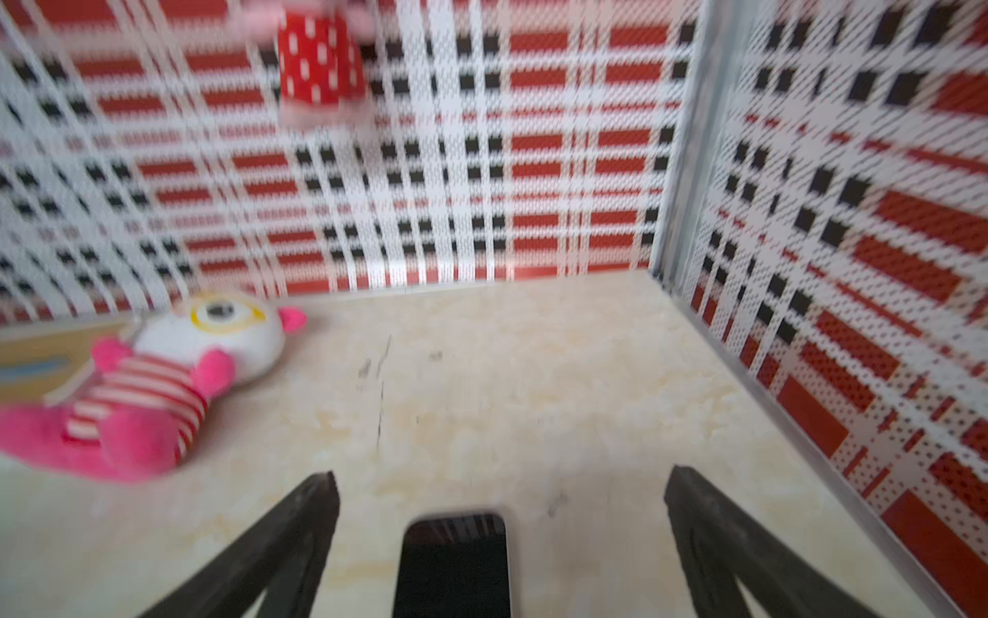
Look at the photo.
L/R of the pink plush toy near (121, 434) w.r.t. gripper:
left
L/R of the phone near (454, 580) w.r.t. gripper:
left
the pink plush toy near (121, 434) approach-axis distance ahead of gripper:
12 centimeters
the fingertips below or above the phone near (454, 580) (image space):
above
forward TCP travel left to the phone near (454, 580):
6 centimeters
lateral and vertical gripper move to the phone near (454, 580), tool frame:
left 3 centimeters, down 15 centimeters
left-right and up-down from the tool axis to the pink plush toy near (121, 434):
left 27 centimeters, down 10 centimeters
